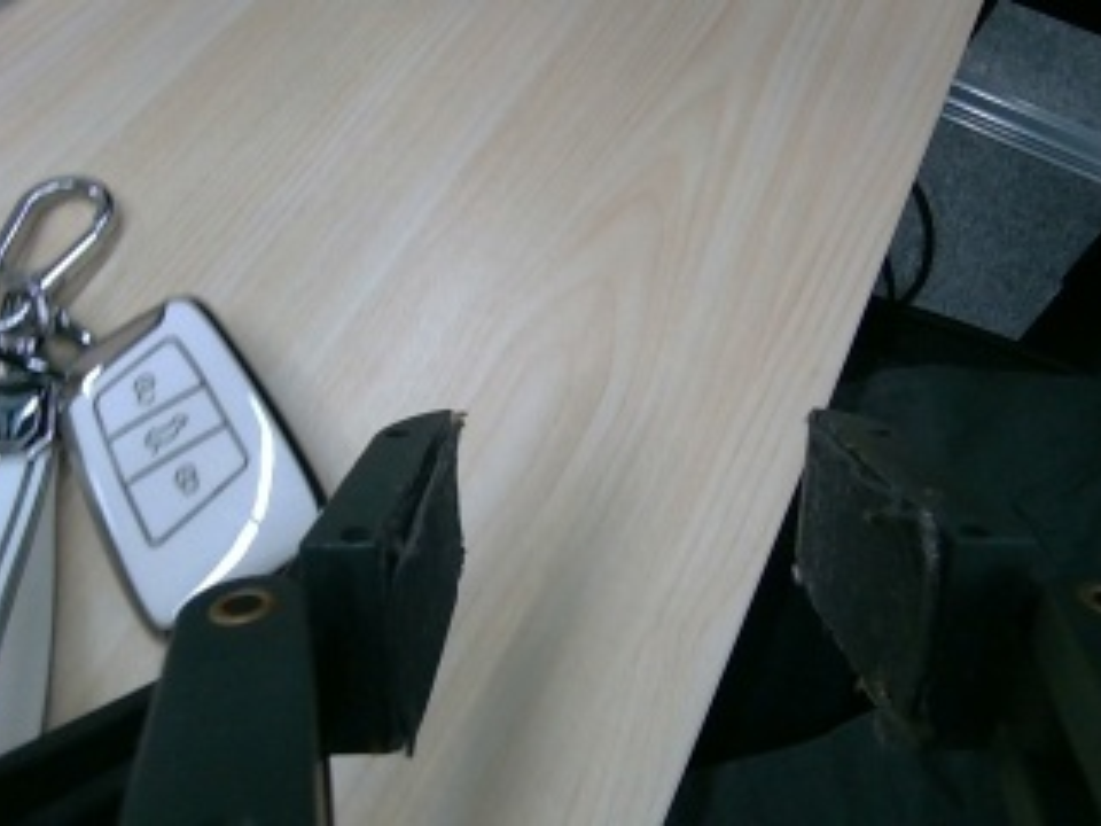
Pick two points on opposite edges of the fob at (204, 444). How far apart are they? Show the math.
Real size: about 3.7 cm
Edges: (92, 506), (270, 409)
Size in pixels = sqrt((270 - 92)^2 + (506 - 409)^2) = 203 px
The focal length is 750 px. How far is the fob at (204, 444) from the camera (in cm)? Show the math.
Depth = focal length * real size / size in pixels = 750 * 3.7 / 203 = 13.7 cm
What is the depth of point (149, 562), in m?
0.138
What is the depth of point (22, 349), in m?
0.157
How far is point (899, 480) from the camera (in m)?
0.081
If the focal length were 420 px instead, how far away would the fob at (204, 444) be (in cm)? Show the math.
Depth = focal length * real size / size in pixels = 420 * 3.7 / 203 = 7.7 cm
